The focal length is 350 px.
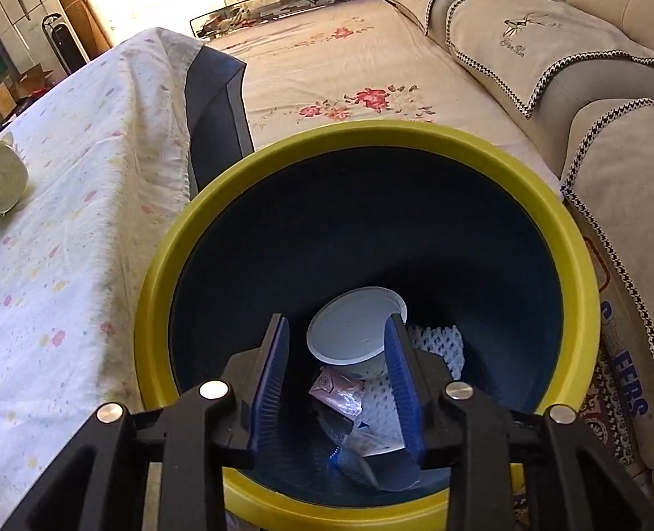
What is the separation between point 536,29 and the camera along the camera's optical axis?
0.624 meters

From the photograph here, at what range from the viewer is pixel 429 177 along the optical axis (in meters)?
0.214

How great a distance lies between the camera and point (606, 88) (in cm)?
50.1

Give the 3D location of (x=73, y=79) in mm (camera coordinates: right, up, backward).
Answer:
(-313, 218, -296)

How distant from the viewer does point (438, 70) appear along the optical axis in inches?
42.28

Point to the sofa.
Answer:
(623, 38)

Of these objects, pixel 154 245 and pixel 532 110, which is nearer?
pixel 154 245

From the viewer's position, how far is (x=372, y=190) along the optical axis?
23.8 centimetres

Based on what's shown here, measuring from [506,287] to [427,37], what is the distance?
4.915 feet

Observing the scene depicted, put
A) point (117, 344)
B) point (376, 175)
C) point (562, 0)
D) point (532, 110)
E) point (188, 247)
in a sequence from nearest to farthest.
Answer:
point (117, 344), point (188, 247), point (376, 175), point (532, 110), point (562, 0)

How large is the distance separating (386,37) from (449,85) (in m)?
0.548

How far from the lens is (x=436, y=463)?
0.217 ft

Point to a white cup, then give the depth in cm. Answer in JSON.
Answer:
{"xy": [356, 333], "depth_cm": 29.3}

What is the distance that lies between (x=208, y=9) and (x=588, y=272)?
2.855 metres

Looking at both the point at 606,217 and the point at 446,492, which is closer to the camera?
the point at 446,492

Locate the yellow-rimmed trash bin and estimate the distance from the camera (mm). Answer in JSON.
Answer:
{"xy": [225, 186], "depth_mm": 211}

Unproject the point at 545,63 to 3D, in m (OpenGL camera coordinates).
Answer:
(0.502, 0.453, -0.585)

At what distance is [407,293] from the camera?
304 millimetres

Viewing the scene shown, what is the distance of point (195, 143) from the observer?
1.383ft

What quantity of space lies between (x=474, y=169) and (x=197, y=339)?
194 mm
